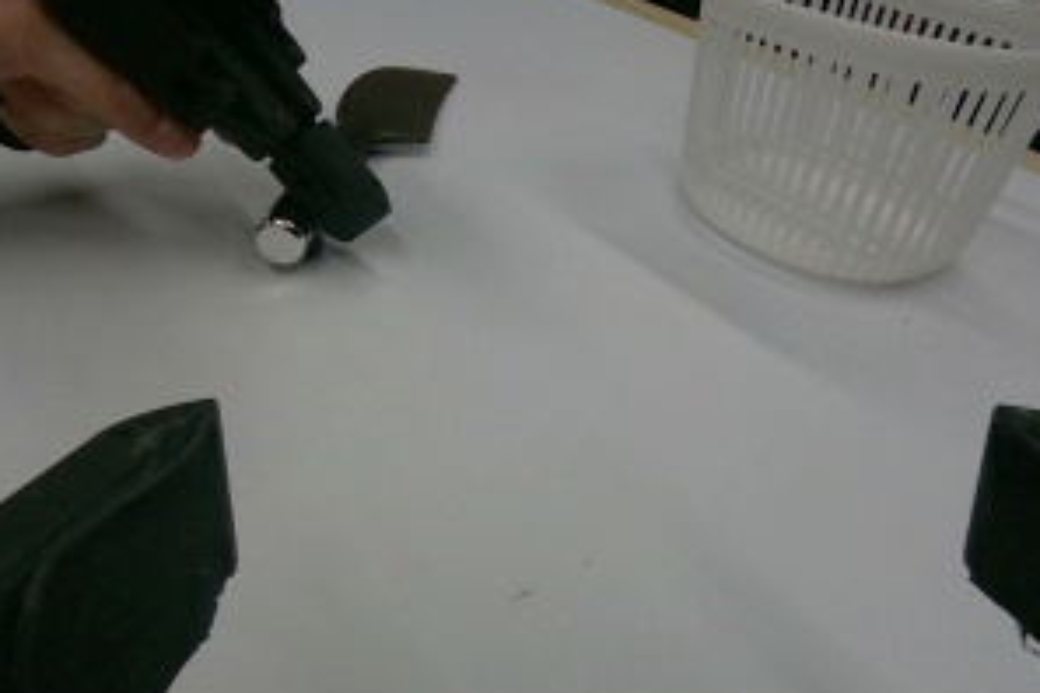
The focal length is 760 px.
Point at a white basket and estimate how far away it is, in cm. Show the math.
Position in the image: (877, 82)
Opposite edges: (688, 122), (1038, 122)
Size in the image = 1038 - 688 = 350 px
Real size ≈ 12.5 cm
Depth = focal length * real size / size in the image = 760 * 12.5 / 350 = 27.1 cm
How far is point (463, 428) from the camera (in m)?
0.228
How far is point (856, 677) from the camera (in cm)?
17.5
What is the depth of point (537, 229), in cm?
32.1
